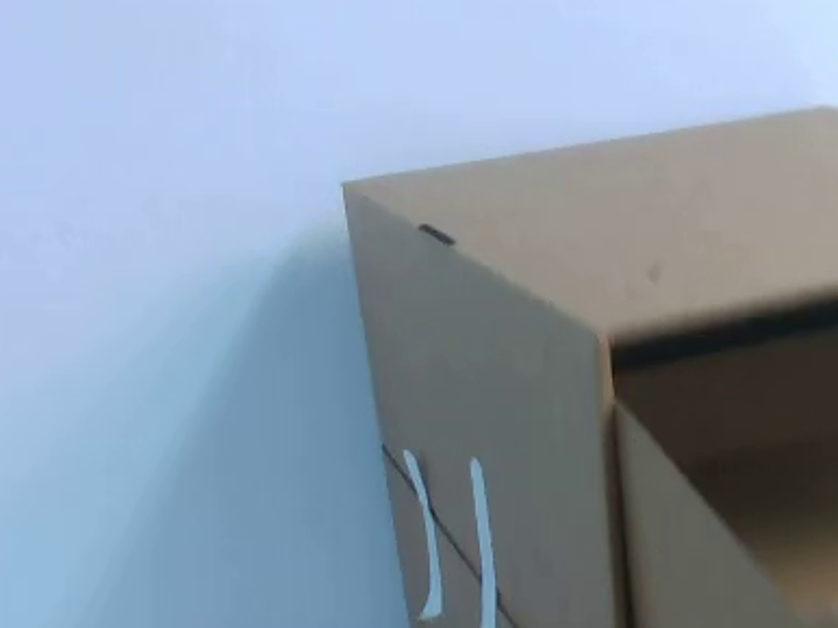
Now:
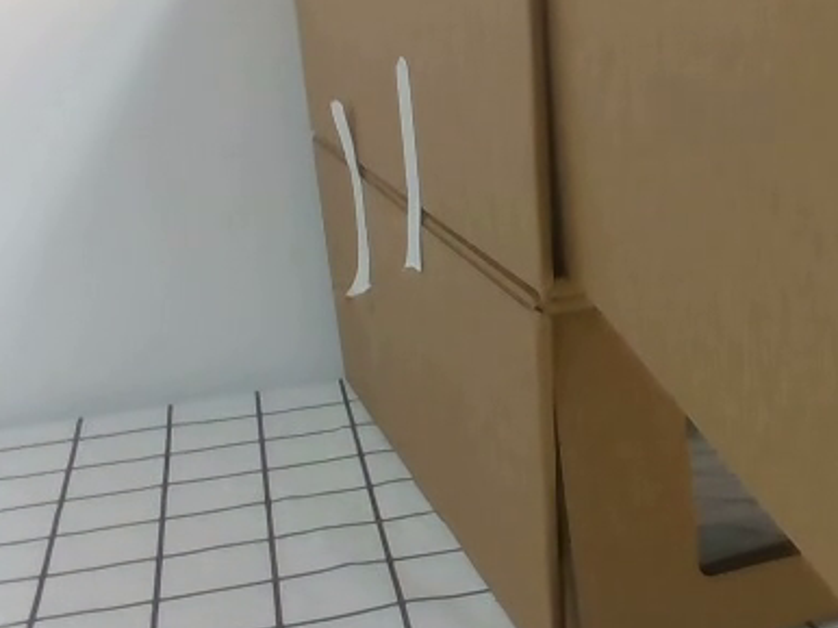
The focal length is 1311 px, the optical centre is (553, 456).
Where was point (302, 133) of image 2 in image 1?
[373, 444]
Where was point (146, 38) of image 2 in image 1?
[226, 374]
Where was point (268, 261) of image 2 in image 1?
[341, 560]
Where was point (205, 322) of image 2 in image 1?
[281, 619]
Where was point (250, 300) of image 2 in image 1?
[324, 596]
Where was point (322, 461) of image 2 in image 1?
out of view
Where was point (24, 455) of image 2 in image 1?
out of view
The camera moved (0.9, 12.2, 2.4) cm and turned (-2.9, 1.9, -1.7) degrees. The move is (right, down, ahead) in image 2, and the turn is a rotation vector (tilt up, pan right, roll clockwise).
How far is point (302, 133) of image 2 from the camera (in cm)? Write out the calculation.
Match in image 1: (373, 444)
Lens distortion: small
With the camera's turn undone = (373, 444) rotated by (2.9, -1.9, 1.7) degrees = (330, 371)
Disparity in y = 371 - 133 = 238 px
Pixels from centre = 371 - 456 = -85 px
Depth = (focal length * move down - pixels from centre * move ahead) / disparity = (1311 * 12.2 - (-85) * 2.4) / 238 = (15994.2 - (-204)) / 238 = 16198.2 / 238 = 68.1 cm
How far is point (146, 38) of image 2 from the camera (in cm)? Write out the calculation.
Match in image 1: (226, 374)
Lens distortion: small
With the camera's turn undone = (226, 374) rotated by (2.9, -1.9, 1.7) degrees = (181, 296)
Disparity in y = 296 - 38 = 258 px
Pixels from centre = 296 - 456 = -160 px
Depth = (focal length * move down - pixels from centre * move ahead) / disparity = (1311 * 12.2 - (-160) * 2.4) / 258 = (15994.2 - (-384)) / 258 = 16378.2 / 258 = 63.5 cm
